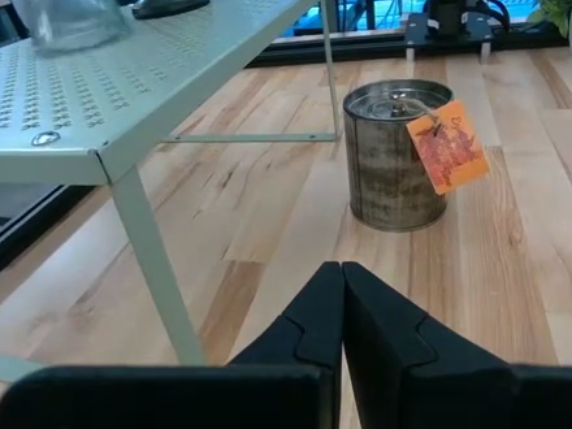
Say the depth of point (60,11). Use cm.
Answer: Looks like 27.6 cm.
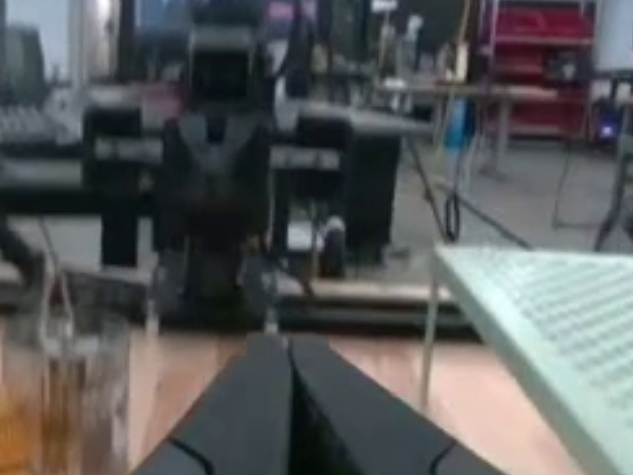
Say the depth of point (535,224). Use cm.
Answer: Looks like 379.1 cm.
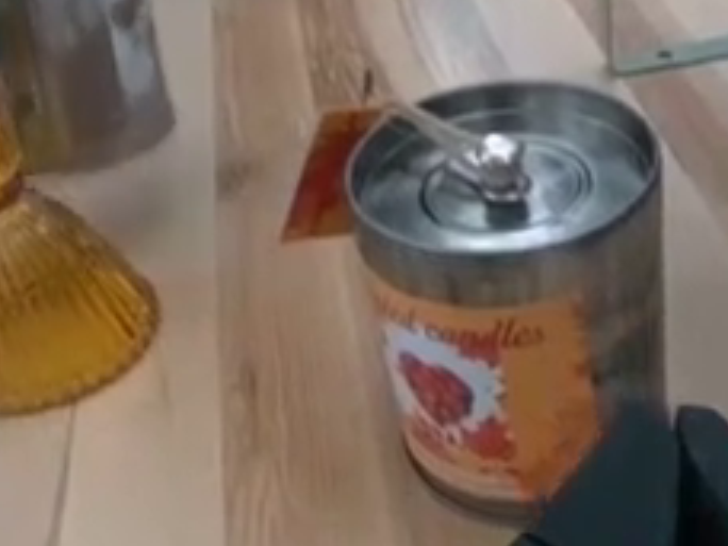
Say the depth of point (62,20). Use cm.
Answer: Looks like 37.7 cm.
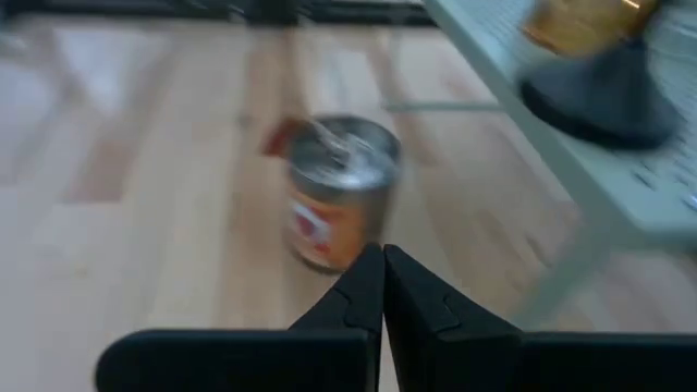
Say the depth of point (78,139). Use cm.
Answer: Looks like 34.1 cm.
